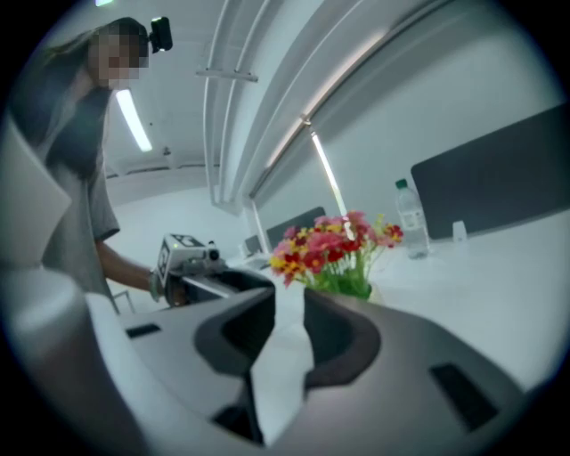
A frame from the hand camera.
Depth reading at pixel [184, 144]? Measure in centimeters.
208.5
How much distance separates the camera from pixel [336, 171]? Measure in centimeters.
84.2
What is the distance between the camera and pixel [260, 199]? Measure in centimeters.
217.3
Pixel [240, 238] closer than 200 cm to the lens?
no
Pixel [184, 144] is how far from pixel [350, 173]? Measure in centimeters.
308.8
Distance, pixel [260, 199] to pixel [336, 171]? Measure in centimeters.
153.9
